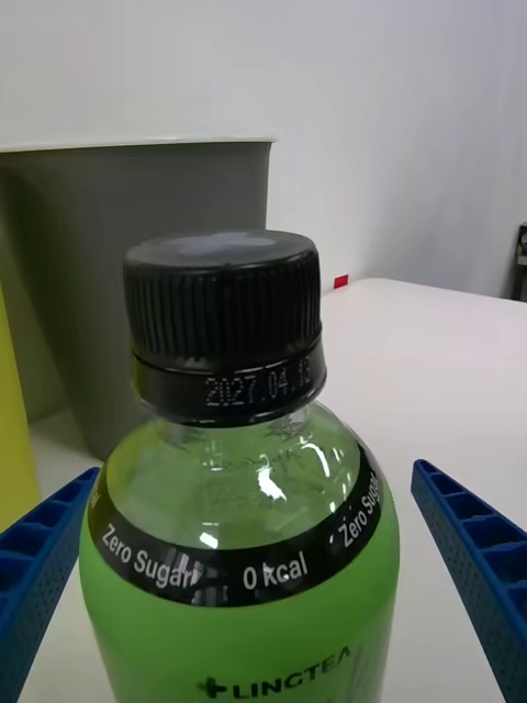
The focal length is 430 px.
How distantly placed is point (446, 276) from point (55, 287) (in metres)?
0.998

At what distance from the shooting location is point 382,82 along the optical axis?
2.225ft

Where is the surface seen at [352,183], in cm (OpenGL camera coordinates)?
(14.7, 27.5, -69.6)

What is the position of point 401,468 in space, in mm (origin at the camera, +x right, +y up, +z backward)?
(105, -87, -325)

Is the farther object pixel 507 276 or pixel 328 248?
pixel 507 276

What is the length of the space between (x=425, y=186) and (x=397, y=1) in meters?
0.322

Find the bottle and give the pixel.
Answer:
(235, 538)

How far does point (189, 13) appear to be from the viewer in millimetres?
421

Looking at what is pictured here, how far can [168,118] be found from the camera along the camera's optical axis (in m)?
0.432

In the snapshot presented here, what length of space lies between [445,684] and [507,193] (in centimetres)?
136.4

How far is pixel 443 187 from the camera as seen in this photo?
0.936 metres

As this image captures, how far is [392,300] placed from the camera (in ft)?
2.253

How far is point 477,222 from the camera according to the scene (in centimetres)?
111.9

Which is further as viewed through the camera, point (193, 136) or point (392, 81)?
point (392, 81)

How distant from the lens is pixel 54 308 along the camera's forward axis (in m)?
0.282

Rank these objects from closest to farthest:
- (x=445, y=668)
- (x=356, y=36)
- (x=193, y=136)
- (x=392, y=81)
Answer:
(x=445, y=668)
(x=193, y=136)
(x=356, y=36)
(x=392, y=81)

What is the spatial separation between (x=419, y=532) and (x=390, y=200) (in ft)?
2.201

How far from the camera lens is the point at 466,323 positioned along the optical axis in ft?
1.932
